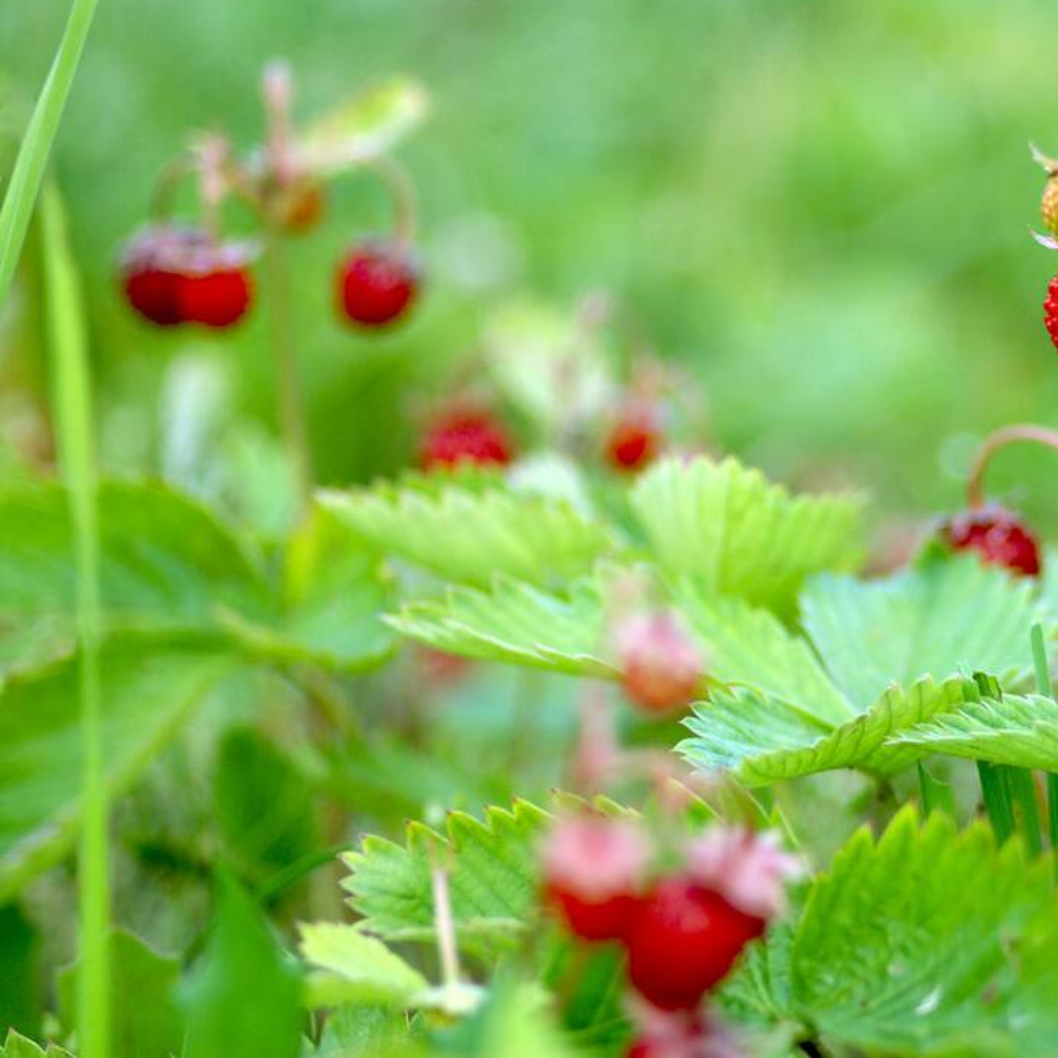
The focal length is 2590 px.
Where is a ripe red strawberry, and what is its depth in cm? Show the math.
Location: (686, 942)
Edge pixels: (637, 989), (727, 900)
Size in the image = sqrt((727 - 637)^2 + (989 - 900)^2) = 127 px
Physical size: about 1.1 cm
Distance from the camera = focal length * physical size / size in the image = 2590 * 1.1 / 127 = 22.4 cm
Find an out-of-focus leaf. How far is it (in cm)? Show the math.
Location: (473, 529)
Edge pixels: (316, 499), (604, 549)
Size in the image = sqrt((604 - 316)^2 + (549 - 499)^2) = 292 px
Physical size: about 4.0 cm
Distance from the camera = focal length * physical size / size in the image = 2590 * 4.0 / 292 = 35.5 cm
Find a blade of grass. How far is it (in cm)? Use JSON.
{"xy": [1054, 781], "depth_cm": 29.3}
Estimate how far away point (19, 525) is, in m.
0.377
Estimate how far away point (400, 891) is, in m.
0.278
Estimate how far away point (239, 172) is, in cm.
42.4
